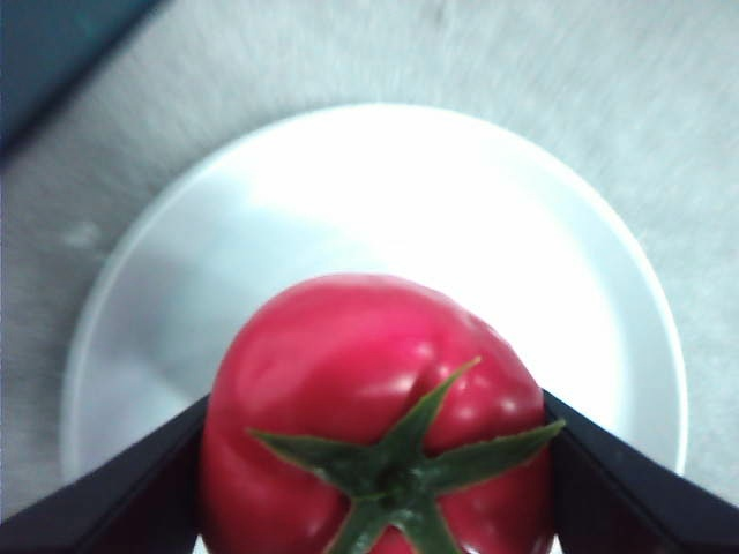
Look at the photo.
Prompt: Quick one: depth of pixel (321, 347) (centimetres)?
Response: 9

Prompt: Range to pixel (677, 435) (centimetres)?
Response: 17

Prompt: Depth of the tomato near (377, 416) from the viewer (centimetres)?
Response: 8

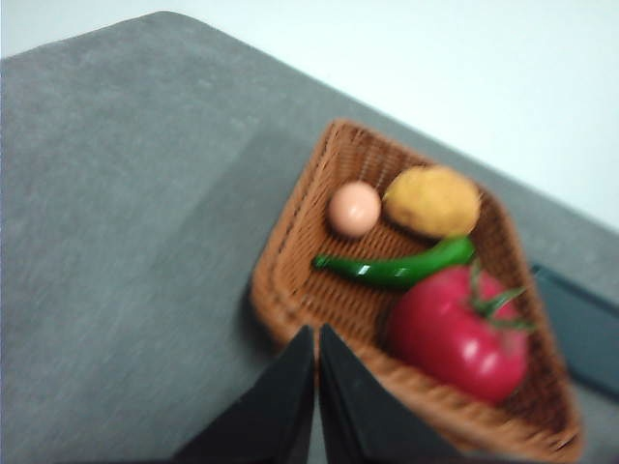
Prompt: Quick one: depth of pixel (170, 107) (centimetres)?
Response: 44

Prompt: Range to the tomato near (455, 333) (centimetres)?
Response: 24

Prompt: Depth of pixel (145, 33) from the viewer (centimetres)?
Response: 56

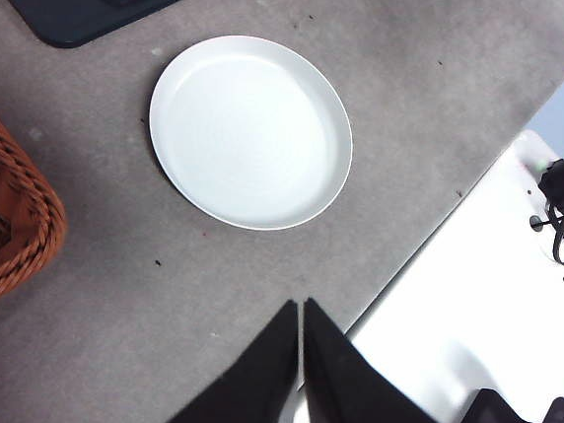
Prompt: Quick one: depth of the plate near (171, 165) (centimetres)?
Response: 38

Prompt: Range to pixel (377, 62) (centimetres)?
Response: 49

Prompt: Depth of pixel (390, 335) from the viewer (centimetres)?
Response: 41

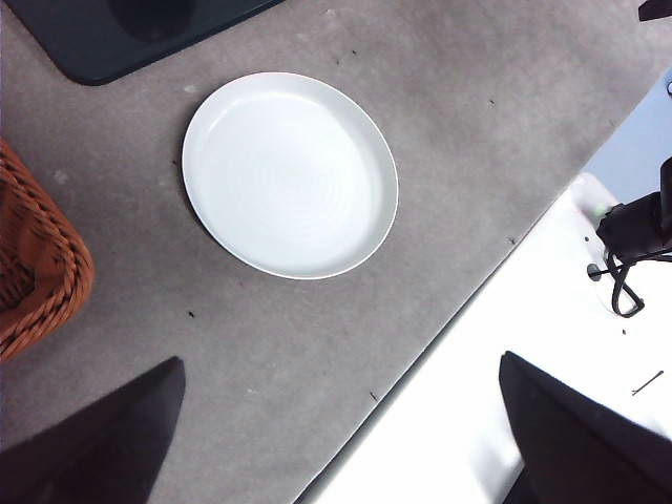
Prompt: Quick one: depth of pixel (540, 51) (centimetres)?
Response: 59

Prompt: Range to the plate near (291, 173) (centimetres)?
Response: 41

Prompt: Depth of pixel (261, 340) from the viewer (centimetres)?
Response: 37

